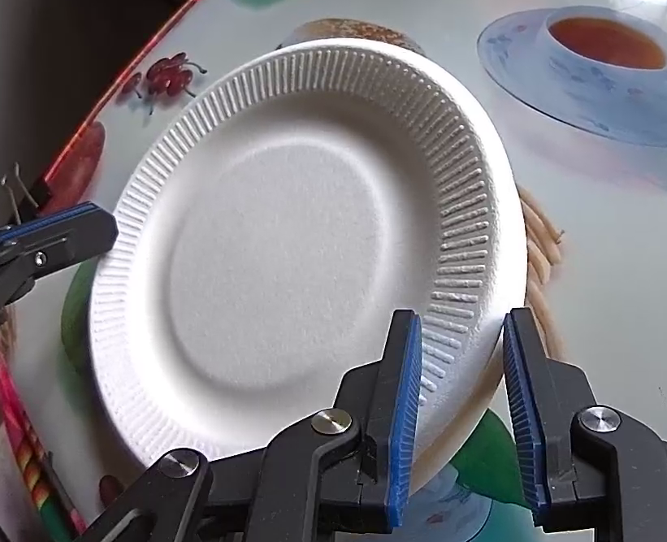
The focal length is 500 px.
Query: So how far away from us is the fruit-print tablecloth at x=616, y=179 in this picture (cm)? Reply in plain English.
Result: About 14.6 cm.
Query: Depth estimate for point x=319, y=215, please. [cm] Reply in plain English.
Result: Depth: 17.0 cm.
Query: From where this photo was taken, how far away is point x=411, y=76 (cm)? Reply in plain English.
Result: Close to 15.6 cm.
